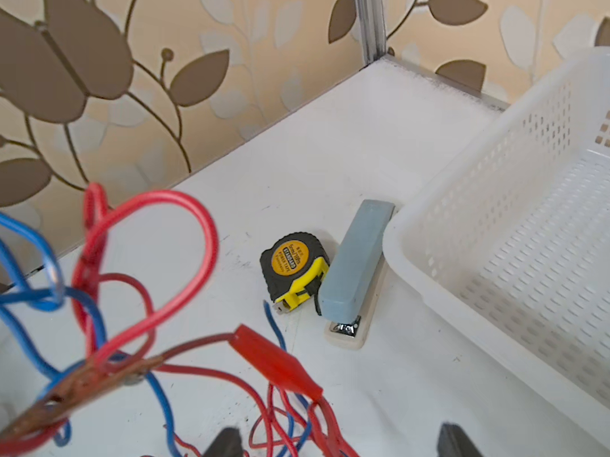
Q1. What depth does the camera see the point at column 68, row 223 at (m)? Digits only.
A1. 0.608

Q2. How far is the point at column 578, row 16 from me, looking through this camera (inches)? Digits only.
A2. 16.2

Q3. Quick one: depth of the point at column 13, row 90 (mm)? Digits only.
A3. 493

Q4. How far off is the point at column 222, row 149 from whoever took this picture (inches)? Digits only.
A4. 27.0

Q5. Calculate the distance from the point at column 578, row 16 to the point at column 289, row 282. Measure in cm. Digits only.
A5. 42.9

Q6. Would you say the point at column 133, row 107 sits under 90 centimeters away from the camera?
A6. yep

